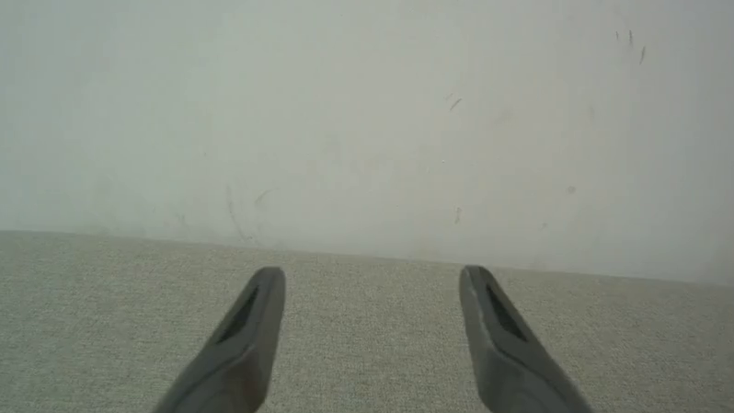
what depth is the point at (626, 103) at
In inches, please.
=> 18.4 inches.
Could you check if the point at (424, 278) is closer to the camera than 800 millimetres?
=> Yes.
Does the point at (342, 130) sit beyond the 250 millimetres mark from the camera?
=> Yes.
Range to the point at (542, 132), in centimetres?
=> 48.2 centimetres.
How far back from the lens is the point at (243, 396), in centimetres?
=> 7.5 centimetres.
